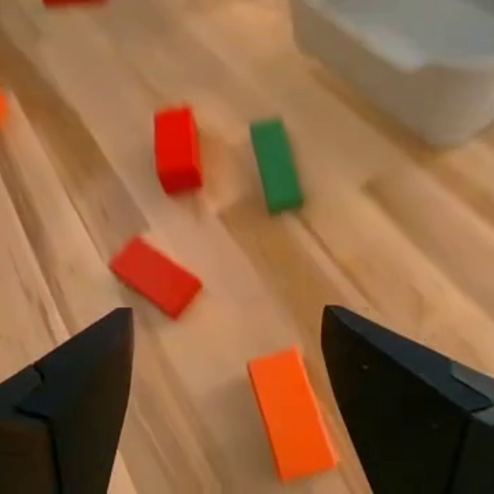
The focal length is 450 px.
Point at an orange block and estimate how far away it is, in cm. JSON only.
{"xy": [279, 376], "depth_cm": 23.4}
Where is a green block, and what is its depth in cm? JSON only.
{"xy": [281, 185], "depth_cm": 30.7}
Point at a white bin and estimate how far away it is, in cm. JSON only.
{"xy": [454, 83], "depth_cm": 25.0}
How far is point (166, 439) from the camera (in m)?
0.268
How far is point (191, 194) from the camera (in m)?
0.339
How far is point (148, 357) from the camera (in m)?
0.294
